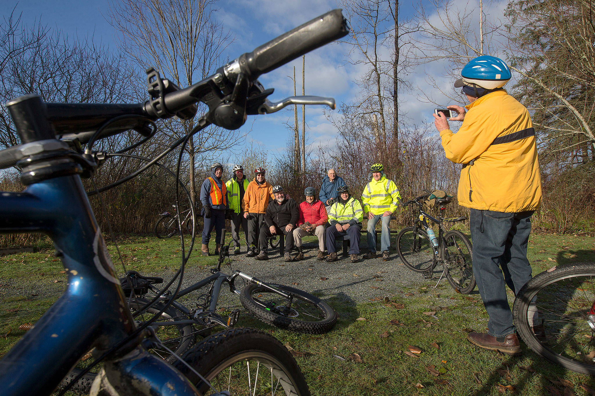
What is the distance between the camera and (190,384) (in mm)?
884

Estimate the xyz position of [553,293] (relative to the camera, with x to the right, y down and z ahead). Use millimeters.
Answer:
(3063, 1149, 3852)

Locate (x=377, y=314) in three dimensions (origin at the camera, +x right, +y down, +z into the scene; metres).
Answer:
(0.98, 1.42, 3.92)

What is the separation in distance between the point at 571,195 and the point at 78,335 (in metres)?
12.6

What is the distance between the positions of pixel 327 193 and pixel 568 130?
23.6 feet

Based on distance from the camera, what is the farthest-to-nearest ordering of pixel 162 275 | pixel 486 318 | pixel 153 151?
pixel 153 151 → pixel 162 275 → pixel 486 318

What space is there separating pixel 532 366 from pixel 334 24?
10.6 feet

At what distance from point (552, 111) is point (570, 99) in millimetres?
621

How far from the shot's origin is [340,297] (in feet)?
15.3

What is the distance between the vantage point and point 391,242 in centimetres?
854

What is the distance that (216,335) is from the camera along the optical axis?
1.12 m

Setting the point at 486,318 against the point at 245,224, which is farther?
the point at 245,224

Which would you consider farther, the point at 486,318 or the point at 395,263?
the point at 395,263

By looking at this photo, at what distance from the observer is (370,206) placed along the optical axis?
771 centimetres

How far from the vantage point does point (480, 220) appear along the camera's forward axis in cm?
284

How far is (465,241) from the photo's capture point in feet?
16.1

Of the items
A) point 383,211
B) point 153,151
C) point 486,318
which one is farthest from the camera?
point 153,151

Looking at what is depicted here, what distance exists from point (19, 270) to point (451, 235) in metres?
7.88

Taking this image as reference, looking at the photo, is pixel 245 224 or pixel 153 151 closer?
pixel 245 224

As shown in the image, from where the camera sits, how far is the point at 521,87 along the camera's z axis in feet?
36.7

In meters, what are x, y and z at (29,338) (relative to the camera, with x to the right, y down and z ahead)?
(-0.59, 0.31, 0.71)

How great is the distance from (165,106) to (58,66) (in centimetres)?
1163

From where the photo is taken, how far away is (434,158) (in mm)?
12047
